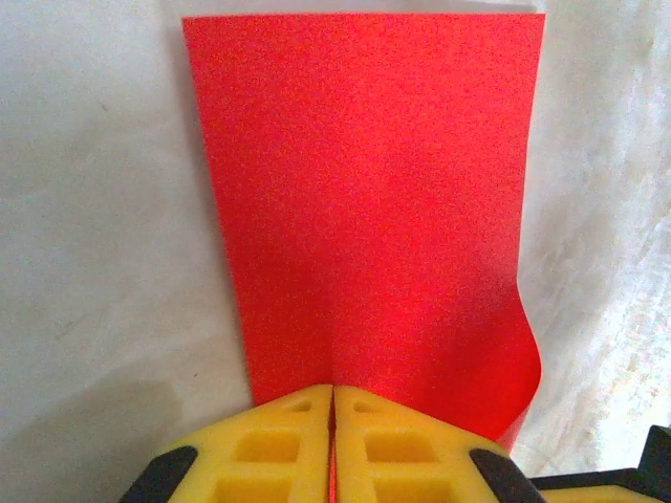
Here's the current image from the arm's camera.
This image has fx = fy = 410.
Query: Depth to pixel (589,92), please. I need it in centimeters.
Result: approximately 14 cm
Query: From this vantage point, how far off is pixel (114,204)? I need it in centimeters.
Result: approximately 6 cm
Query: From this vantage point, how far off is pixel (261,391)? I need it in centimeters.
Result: approximately 8 cm
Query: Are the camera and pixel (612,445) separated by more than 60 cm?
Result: nope
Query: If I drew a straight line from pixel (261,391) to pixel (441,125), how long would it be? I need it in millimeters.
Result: approximately 69 mm
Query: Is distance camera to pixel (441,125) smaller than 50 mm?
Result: nope
